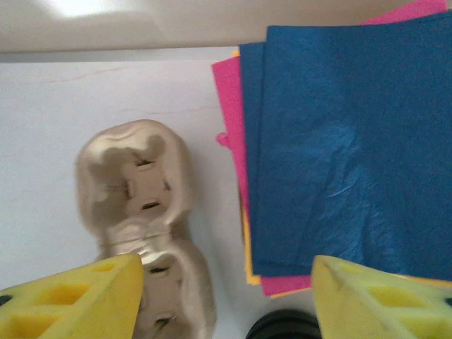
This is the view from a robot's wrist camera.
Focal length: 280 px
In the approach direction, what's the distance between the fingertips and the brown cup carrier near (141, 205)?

16.6cm.

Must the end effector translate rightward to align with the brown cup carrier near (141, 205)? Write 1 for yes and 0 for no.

0

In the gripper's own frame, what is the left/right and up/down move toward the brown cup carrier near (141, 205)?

8.8cm left; 8.7cm down.

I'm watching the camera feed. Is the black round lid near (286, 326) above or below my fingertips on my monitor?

Below.

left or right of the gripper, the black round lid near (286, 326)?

Right.

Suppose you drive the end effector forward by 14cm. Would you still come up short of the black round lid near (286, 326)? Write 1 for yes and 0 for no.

0

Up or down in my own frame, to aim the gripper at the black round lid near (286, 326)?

Down.

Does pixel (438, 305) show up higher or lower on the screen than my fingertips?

Lower.

